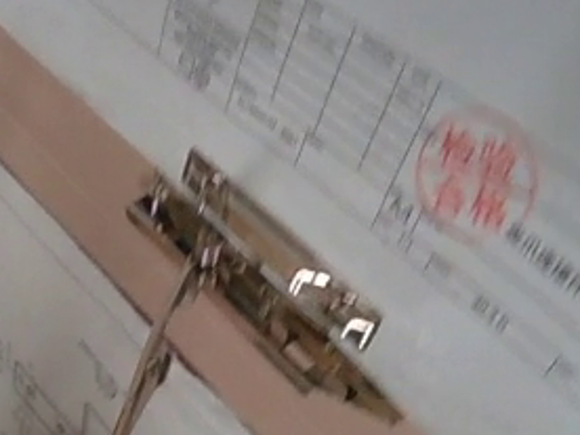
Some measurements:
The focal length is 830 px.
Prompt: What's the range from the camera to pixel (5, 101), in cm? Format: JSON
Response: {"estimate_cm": 29.7}

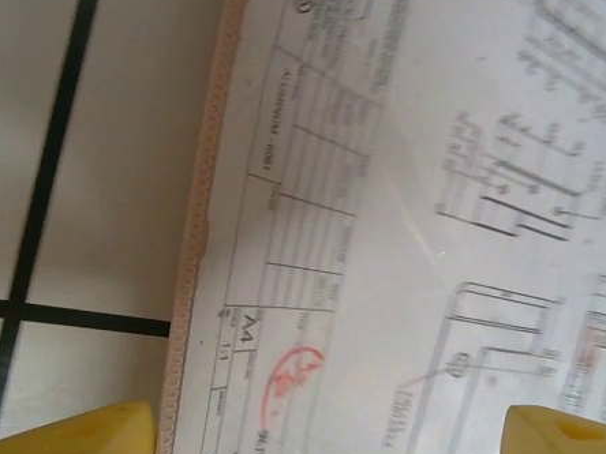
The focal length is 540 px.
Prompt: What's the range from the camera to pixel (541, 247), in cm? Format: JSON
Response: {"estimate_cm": 18.4}

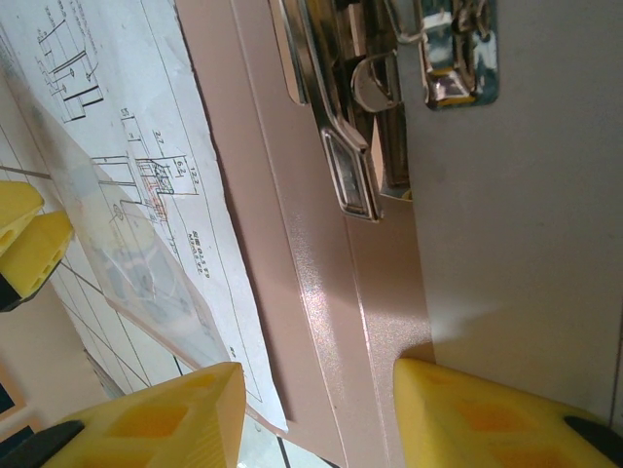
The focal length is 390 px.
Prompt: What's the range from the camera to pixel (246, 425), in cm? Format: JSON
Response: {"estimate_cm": 19.3}

